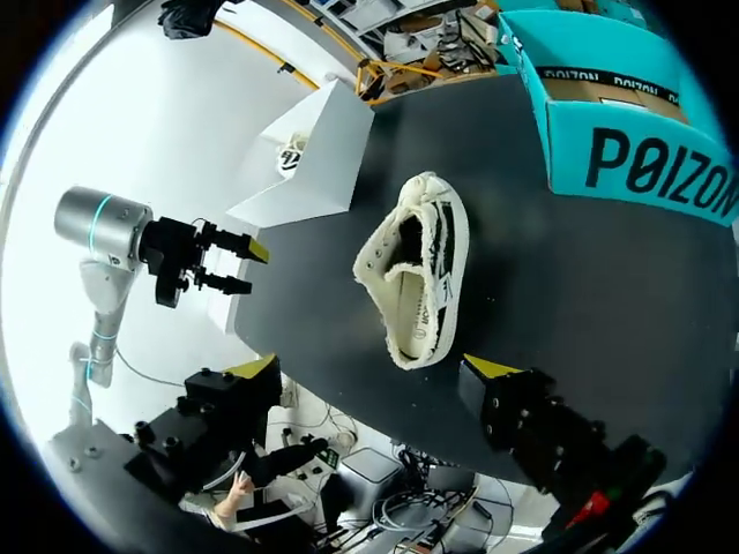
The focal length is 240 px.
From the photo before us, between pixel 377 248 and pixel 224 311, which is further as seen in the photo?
pixel 224 311

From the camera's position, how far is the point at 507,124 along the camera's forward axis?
0.296m

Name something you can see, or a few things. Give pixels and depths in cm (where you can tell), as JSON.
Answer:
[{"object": "white box", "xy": [305, 156], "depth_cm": 37.2}, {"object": "shoe", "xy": [418, 271], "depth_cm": 24.9}, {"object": "shoebox", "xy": [628, 137]}]

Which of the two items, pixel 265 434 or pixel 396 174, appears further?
pixel 265 434

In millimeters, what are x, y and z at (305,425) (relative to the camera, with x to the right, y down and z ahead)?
(-461, 1038, 1404)

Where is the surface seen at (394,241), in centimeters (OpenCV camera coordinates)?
(2.8, -4.2, 30.1)

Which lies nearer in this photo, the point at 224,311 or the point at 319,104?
the point at 319,104

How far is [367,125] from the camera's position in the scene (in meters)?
0.493

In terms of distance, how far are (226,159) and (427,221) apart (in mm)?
1443

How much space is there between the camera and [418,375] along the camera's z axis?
0.991ft

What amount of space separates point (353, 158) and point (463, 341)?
406 mm

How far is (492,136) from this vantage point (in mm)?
311

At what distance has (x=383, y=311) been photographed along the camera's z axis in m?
0.289

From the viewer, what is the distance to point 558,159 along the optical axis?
0.596ft

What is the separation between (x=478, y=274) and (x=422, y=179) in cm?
13.8

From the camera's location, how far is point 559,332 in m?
0.209

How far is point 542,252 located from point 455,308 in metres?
0.132

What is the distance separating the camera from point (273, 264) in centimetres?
59.4
